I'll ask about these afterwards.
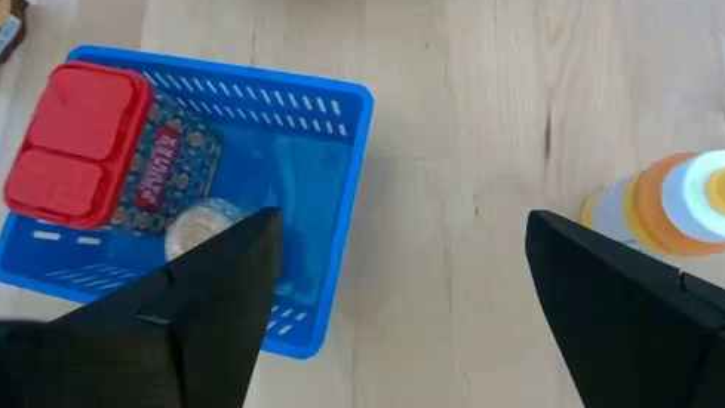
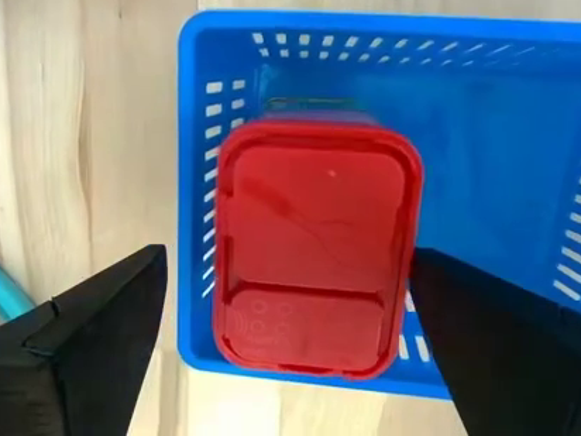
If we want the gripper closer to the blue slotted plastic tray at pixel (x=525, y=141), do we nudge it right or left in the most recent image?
Right
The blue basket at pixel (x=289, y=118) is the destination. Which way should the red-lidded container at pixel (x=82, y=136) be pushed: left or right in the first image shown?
Right
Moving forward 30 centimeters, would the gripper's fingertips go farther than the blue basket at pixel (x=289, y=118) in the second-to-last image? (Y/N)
Y
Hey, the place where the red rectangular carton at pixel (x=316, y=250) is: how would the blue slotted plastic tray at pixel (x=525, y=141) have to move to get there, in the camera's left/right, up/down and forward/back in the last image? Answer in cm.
9.0 centimeters left, then 3.2 centimeters down, then 6.6 centimeters back
